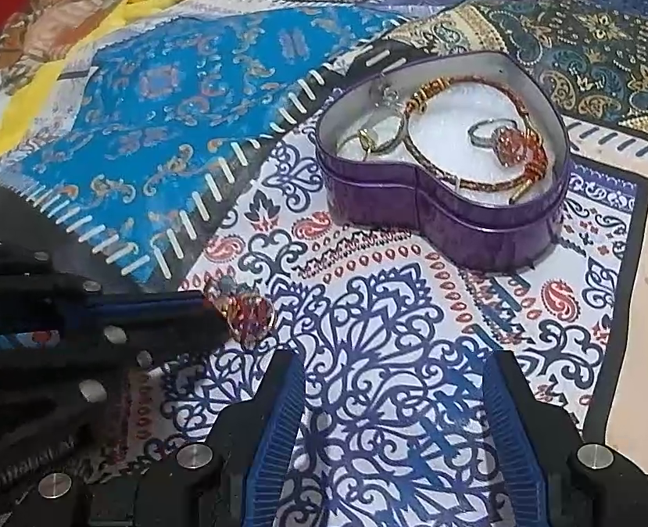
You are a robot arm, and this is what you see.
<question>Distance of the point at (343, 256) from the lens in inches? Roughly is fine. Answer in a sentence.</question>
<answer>The camera sees the point at (343, 256) at a depth of 7 inches.</answer>
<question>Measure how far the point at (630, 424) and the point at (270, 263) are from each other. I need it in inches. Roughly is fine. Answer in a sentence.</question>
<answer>The distance from the point at (630, 424) to the point at (270, 263) is 6 inches.</answer>
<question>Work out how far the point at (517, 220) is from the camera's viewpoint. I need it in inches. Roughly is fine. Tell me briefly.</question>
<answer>The point at (517, 220) sits 6 inches from the camera.</answer>
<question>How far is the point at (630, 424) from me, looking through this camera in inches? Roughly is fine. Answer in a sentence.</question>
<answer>The distance from the camera to the point at (630, 424) comes out to 5 inches.</answer>
